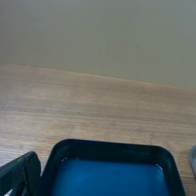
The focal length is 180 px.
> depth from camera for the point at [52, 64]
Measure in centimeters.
62.1
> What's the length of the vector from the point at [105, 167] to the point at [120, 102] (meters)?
0.213
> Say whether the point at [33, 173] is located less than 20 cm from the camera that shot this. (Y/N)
Y
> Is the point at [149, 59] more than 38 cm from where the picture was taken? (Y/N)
Y
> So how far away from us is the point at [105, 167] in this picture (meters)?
0.293
